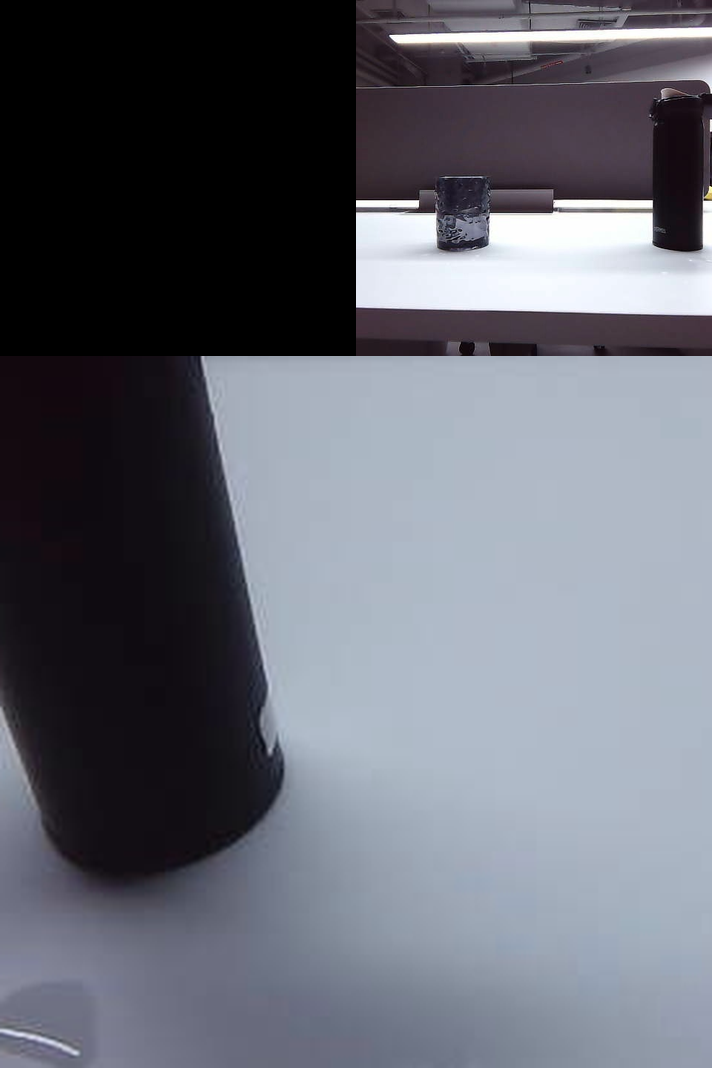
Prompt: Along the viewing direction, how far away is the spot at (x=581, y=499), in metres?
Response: 0.452 m

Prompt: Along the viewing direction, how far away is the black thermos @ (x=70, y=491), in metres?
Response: 0.252 m

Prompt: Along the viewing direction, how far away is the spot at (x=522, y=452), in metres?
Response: 0.491 m

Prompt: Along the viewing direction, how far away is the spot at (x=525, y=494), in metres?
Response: 0.461 m

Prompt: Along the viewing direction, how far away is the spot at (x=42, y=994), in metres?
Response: 0.290 m

